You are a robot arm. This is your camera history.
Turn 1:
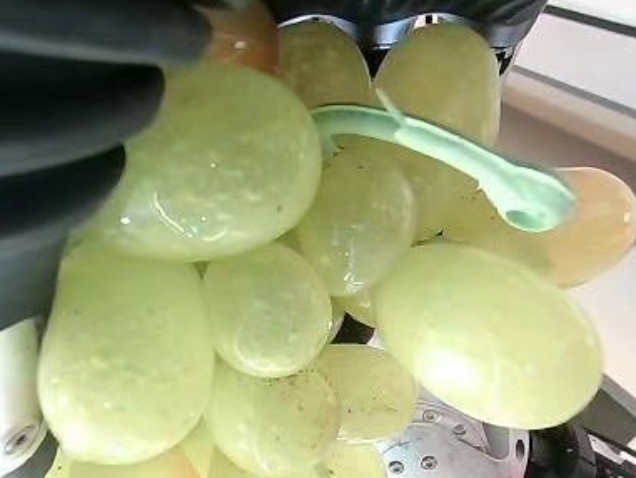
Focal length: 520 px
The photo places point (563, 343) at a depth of 0.10 meters.
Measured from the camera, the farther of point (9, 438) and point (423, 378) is point (423, 378).
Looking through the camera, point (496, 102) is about 0.11 meters away.
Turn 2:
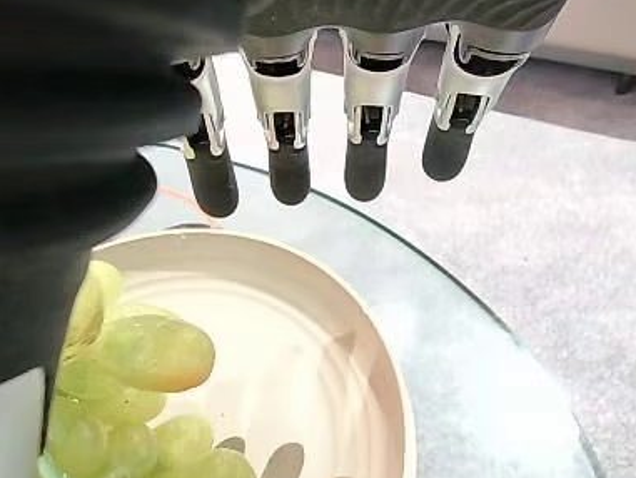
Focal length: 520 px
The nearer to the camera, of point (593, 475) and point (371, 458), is point (371, 458).
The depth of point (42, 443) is 0.07 meters.
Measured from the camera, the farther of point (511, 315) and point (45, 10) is point (511, 315).
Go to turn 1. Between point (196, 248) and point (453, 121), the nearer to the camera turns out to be point (196, 248).
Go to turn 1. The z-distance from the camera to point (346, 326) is 0.12 meters.
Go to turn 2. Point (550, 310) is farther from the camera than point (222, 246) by 0.53 meters.
